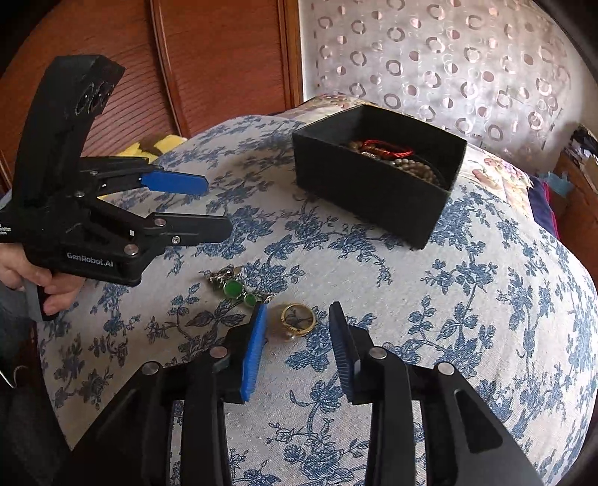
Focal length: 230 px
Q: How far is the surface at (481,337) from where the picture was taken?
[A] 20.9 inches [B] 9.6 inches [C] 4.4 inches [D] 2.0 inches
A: [C] 4.4 inches
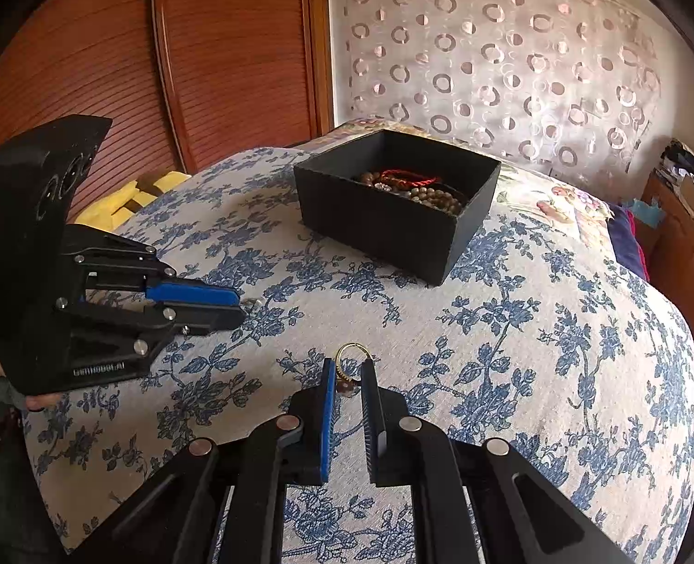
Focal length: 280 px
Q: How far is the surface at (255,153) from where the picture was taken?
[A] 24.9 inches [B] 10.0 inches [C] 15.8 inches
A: [C] 15.8 inches
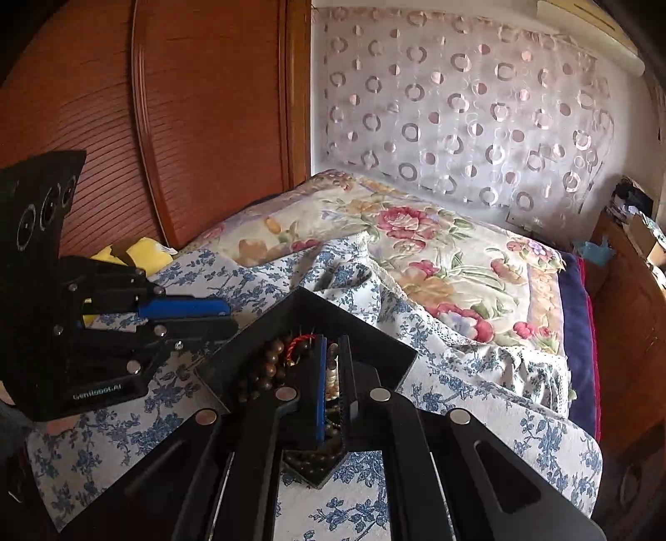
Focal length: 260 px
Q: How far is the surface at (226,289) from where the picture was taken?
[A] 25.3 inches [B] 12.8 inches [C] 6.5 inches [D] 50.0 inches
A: [B] 12.8 inches
